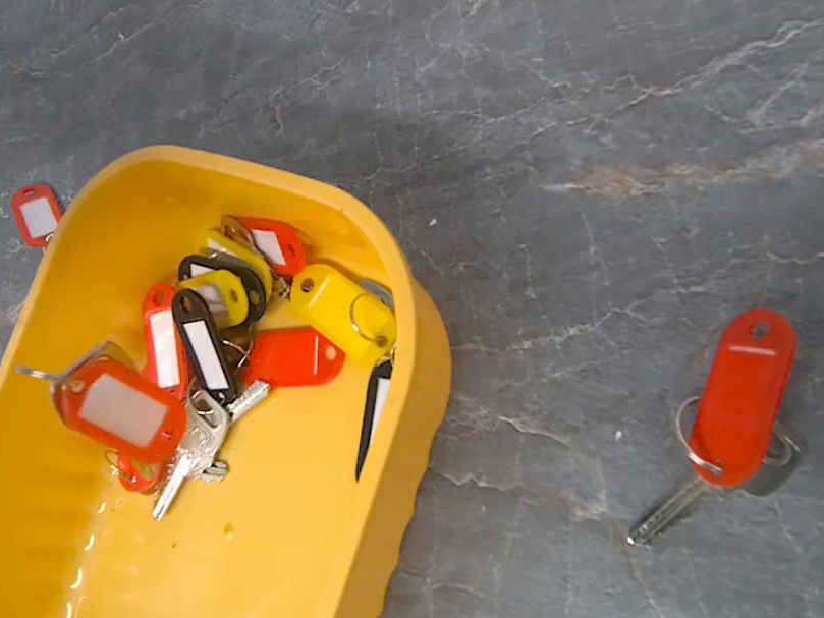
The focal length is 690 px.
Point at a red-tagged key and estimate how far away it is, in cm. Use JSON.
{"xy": [732, 432], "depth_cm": 19.0}
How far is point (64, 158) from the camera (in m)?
0.384
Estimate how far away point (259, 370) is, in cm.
28.0
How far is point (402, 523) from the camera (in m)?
0.223
